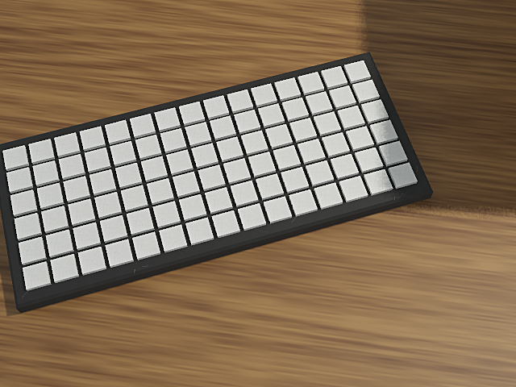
**Question:** From this vantage point, how far off is the keyboard at (201, 179)? No need to be exact. Use a full sentence.
**Answer:** The distance from the camera to the keyboard at (201, 179) is 21 inches.

**Question:** From this vantage point, how far off is the point at (381, 192)? No need to be exact. Use a full sentence.
**Answer:** The distance from the camera to the point at (381, 192) is 20 inches.

**Question:** From this vantage point, how far off is the point at (258, 147)? No need to be exact. Use a full sentence.
**Answer:** The distance from the camera to the point at (258, 147) is 21 inches.

**Question:** From this vantage point, how far off is the point at (114, 230)? No need to be exact. Use a full sentence.
**Answer:** The distance from the camera to the point at (114, 230) is 20 inches.

**Question:** From this vantage point, how far off is the point at (22, 235)? No need to be exact. Use a full sentence.
**Answer:** The distance from the camera to the point at (22, 235) is 20 inches.

**Question:** From this vantage point, how far off is the point at (135, 251)? No need to be exact. Use a full sentence.
**Answer:** The distance from the camera to the point at (135, 251) is 20 inches.

